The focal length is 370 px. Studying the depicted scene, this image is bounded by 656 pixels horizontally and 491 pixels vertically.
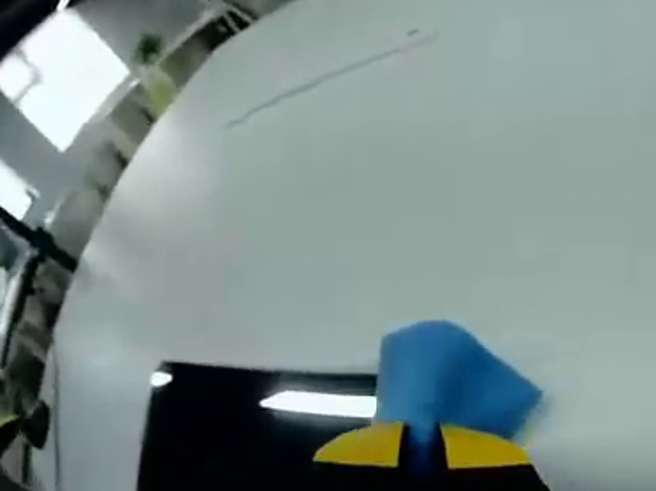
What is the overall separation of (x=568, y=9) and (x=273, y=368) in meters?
0.401

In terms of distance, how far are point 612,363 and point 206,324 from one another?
268mm

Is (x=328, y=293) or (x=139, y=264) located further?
(x=139, y=264)

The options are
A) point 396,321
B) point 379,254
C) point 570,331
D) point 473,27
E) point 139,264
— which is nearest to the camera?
point 570,331

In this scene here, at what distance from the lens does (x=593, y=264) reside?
0.452 ft

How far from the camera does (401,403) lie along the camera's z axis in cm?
10.8

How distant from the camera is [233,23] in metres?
3.176

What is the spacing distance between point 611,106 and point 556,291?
0.137m

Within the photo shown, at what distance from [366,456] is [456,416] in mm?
38

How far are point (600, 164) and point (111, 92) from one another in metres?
5.534

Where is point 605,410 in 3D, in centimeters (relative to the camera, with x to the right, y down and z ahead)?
(10.6, 6.6, 10.5)

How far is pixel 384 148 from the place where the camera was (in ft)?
0.874

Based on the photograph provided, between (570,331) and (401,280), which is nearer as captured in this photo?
(570,331)

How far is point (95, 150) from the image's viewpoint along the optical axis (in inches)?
162.08

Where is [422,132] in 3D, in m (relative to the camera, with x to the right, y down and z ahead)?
(0.066, -0.082, 0.253)

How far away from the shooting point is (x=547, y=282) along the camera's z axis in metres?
0.148

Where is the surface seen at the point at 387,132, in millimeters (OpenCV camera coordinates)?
(44, -87, 275)

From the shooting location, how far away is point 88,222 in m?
4.009

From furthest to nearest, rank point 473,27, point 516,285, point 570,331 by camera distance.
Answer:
1. point 473,27
2. point 516,285
3. point 570,331

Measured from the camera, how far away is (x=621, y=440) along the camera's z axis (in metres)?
0.094

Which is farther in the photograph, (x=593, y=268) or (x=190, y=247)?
(x=190, y=247)

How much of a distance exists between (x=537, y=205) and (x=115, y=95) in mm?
5288

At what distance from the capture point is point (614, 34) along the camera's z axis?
0.202m
